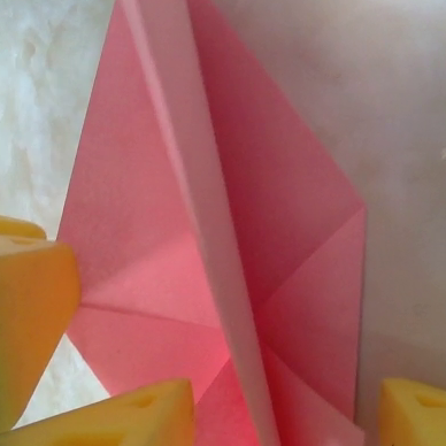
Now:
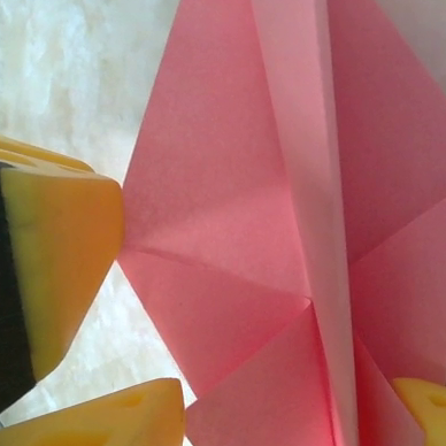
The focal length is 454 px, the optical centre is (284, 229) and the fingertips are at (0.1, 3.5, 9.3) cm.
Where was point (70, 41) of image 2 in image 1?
[23, 104]
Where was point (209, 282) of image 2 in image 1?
[145, 327]
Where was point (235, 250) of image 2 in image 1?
[167, 295]
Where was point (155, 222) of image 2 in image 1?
[89, 277]
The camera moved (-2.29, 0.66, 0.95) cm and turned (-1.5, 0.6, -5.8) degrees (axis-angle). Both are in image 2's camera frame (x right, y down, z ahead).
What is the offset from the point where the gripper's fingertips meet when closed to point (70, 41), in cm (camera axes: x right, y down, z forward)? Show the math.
Match in image 1: (23, 104)
Lens distortion: small
Without the rotation = (23, 104) rotated by (1.5, -0.6, 5.8) degrees = (29, 64)
Disparity in x = 29 - 70 = -41 px
Pixels from centre = 29 - 284 = -255 px
Depth = (focal length * move right - pixels from centre * move ahead) / disparity = (454 * (-2.29) - (-255) * 0.95) / (-41) = (-1039.66 - (-242.25)) / (-41) = -797.41 / (-41) = 19.4 cm
Right of the camera = (x - centre x) * depth / focal length = (70 - 284) * 19.4 / 454 = -9.1 cm
Down from the camera = (y - centre y) * depth / focal length = (41 - 229) * 19.4 / 454 = -8.0 cm
Offset = (right, down, depth) - fingertips = (-9.1, -8.0, 19.4) - (0.1, 3.5, 9.3) = (-9.2, -11.5, 10.1) cm
Between the fingers? no
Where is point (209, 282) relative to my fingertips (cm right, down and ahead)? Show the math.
Match in image 1: (145, 327)
Lens distortion: small
Without the rotation = (145, 327) rotated by (1.5, -0.6, 5.8) degrees = (132, 300)
Disparity in x = 132 - 209 = -77 px
Pixels from centre = 132 - 284 = -152 px
Depth = (focal length * move right - pixels from centre * move ahead) / disparity = (454 * (-2.29) - (-152) * 0.95) / (-77) = (-1039.66 - (-144.4)) / (-77) = -895.26 / (-77) = 11.6 cm
Right of the camera = (x - centre x) * depth / focal length = (209 - 284) * 11.6 / 454 = -1.9 cm
Down from the camera = (y - centre y) * depth / focal length = (282 - 229) * 11.6 / 454 = 1.4 cm
Offset = (right, down, depth) - fingertips = (-1.9, 1.4, 11.6) - (0.1, 3.5, 9.3) = (-2.0, -2.1, 2.3) cm
Between the fingers? no
